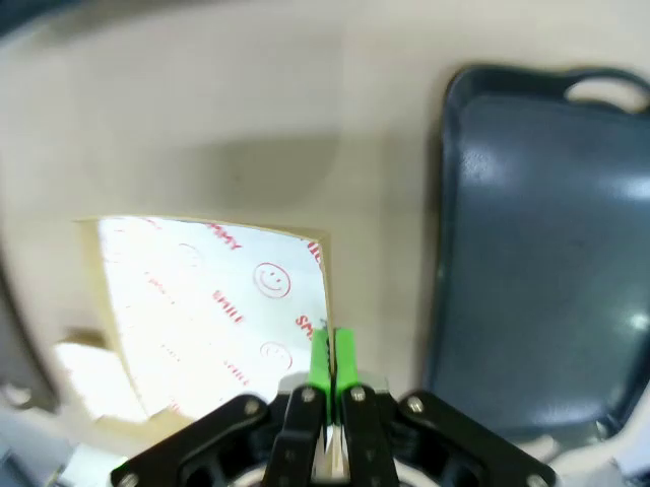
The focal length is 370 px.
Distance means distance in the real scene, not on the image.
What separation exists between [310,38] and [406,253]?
0.172m

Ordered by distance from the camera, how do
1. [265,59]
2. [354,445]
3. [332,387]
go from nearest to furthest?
[354,445]
[332,387]
[265,59]

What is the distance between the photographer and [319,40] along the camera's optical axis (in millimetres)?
221

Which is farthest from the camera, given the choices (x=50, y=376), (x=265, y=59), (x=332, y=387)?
(x=50, y=376)

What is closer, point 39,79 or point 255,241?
point 255,241

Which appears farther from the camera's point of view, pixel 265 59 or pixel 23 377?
pixel 23 377

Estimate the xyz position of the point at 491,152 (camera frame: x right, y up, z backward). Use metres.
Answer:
(0.114, 0.070, -0.238)

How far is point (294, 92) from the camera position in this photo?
0.779 feet

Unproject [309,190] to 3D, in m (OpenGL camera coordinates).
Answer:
(-0.015, 0.045, -0.264)

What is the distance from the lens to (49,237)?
302 millimetres

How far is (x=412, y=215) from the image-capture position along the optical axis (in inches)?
10.45

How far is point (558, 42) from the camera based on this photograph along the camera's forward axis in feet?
0.662

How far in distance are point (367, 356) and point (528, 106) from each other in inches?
9.60

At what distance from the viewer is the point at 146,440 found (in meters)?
0.408

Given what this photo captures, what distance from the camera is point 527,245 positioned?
0.261m

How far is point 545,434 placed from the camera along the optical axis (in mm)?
342

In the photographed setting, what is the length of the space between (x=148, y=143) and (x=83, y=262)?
0.147 m

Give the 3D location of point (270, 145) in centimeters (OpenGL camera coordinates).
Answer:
(-4.2, 7.6, -25.3)

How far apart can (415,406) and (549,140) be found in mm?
230

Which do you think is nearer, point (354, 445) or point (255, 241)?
point (354, 445)

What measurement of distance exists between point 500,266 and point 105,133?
340mm

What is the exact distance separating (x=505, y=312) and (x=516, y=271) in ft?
0.127

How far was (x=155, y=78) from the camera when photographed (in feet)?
0.780
